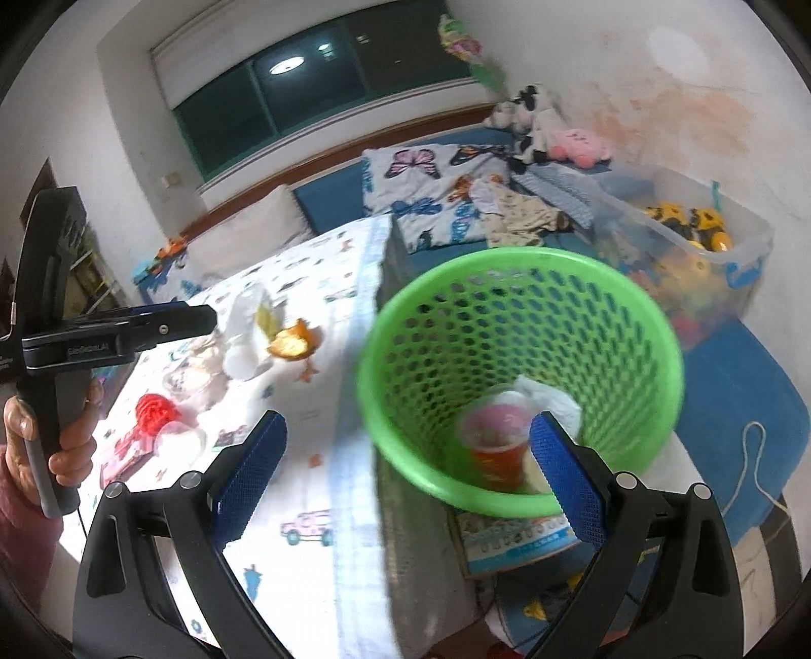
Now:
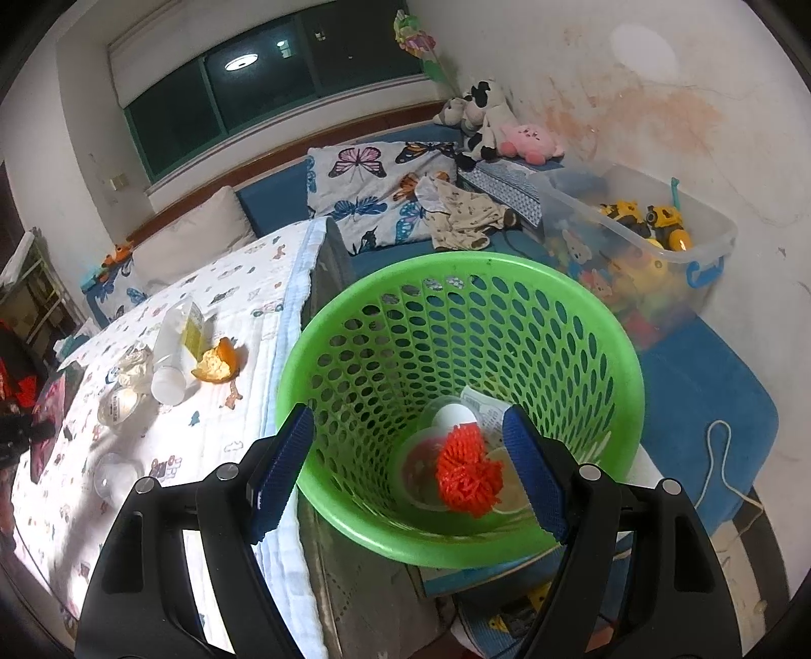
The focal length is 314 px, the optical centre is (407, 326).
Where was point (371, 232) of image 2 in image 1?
[428, 232]
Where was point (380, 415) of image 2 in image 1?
[443, 398]
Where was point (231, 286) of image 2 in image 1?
[300, 276]
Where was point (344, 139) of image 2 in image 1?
[398, 141]
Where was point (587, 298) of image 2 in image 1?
[635, 290]
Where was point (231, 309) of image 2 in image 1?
[302, 296]
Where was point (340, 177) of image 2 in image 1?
[396, 178]
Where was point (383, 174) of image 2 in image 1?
[438, 175]
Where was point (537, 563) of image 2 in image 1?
[578, 548]
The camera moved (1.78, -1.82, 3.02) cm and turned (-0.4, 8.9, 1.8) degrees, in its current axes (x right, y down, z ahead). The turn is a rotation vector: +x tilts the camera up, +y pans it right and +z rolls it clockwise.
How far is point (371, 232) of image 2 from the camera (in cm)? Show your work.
In image 1: (428, 232)
Lens distortion: small
With the camera's turn undone = (428, 232) rotated by (0.4, -8.9, -1.8) degrees = (376, 230)
Shift in x = 376 − 371 = 5 px, too small to triangulate
Depth ≈ 105.3 cm
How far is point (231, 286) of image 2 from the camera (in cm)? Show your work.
In image 1: (300, 276)
Lens distortion: too large to triangulate
Depth ≈ 43.6 cm
